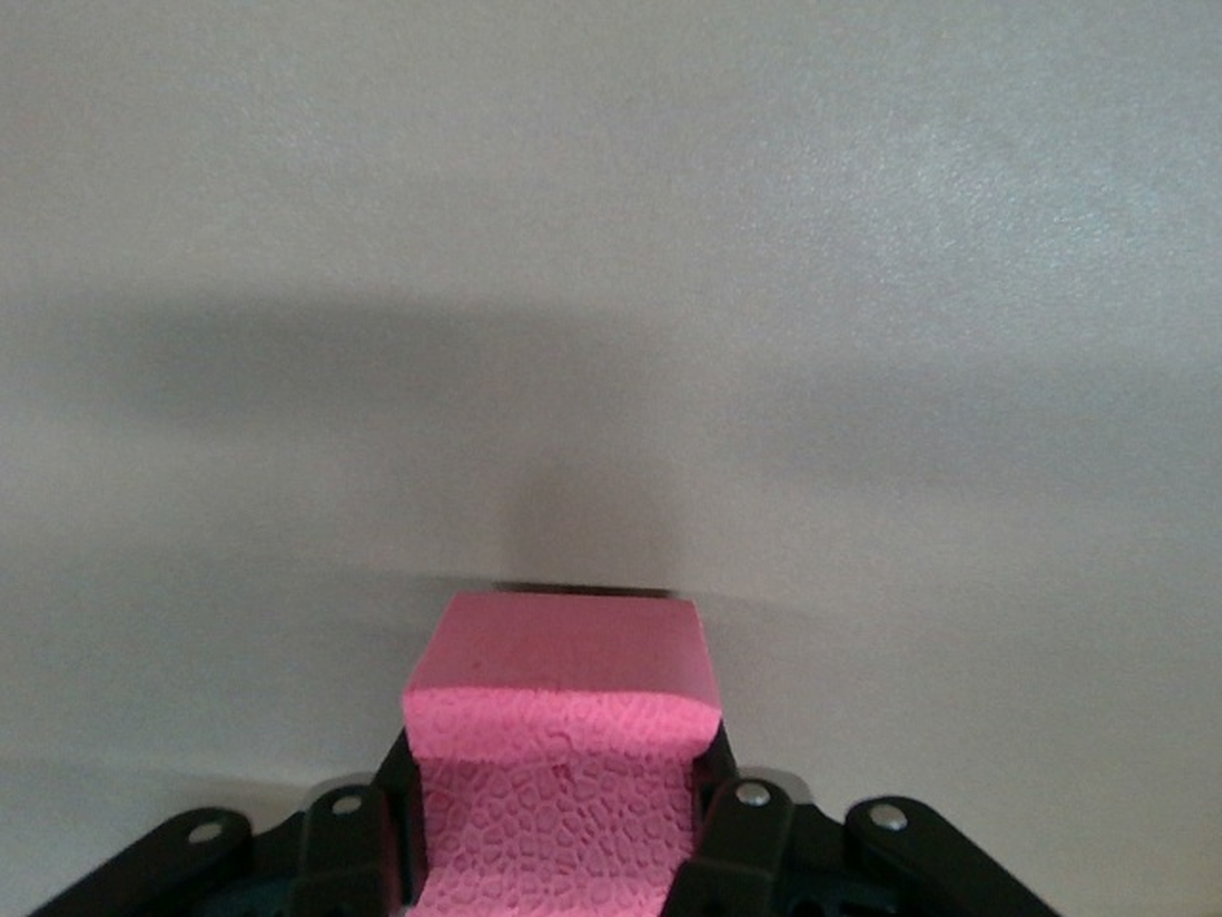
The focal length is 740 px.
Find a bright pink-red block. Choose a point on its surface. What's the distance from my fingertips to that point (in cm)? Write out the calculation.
Where the fingertips would meet: pixel (566, 730), depth ≈ 16.4 cm
Bright pink-red block: pixel (562, 715), depth ≈ 13.4 cm
Ahead = object depth - fingertip depth = 13.4 - 16.4 = -3.0 cm
Right of the fingertips ≈ 0.1 cm
Down from the fingertips ≈ -1.4 cm
Total distance = √(ahead² + right² + down²) = √((-3.0)² + 0.1² + (-1.4)²) = 3.3 cm
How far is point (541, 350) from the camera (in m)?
0.180
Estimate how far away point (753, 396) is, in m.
0.180
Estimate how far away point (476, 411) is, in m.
0.185
